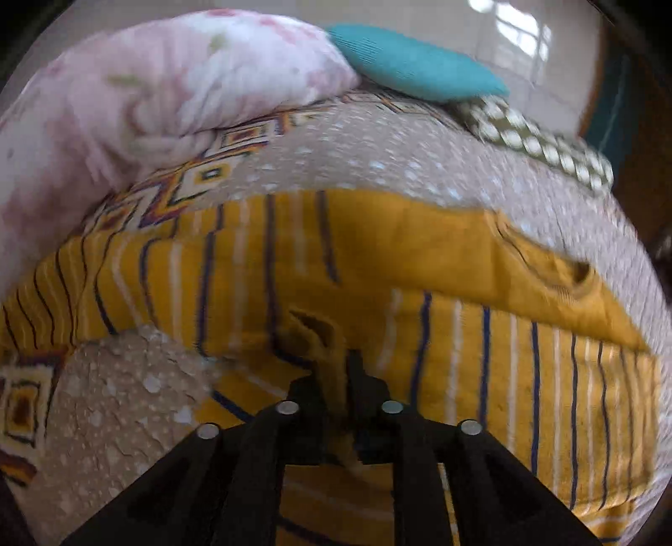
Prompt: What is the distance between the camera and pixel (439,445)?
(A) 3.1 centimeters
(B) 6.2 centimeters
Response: (B)

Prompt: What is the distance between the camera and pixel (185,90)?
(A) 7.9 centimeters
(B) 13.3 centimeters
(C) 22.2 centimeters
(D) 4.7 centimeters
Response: (C)

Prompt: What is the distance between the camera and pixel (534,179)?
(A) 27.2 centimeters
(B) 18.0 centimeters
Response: (A)

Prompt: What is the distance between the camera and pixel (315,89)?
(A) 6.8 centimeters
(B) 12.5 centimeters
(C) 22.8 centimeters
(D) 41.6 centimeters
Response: (D)

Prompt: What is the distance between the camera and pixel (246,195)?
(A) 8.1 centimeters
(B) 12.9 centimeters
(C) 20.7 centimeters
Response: (C)

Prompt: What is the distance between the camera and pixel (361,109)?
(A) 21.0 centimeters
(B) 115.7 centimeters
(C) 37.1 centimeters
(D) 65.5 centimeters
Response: (C)

